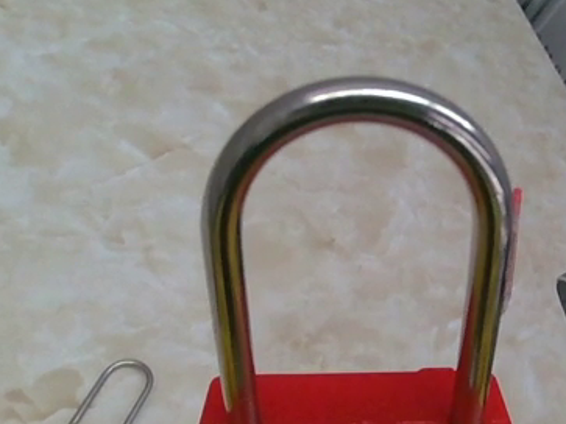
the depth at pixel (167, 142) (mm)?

~473 millimeters

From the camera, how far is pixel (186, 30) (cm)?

~54.8 centimeters

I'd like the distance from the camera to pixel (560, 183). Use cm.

~60.7 centimeters

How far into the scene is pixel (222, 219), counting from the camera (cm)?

~6.1 centimeters

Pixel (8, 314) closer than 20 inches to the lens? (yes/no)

Yes

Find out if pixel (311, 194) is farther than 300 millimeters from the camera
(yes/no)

Yes

